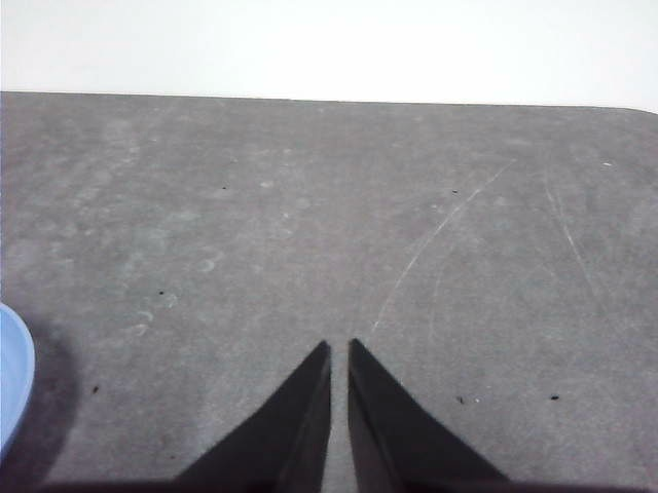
the blue plate at pixel (16, 348) forward offset from the fingertips along the approach axis: 10.3 cm.
the blue plate at pixel (16, 348) horizontal side vs hand: Left.
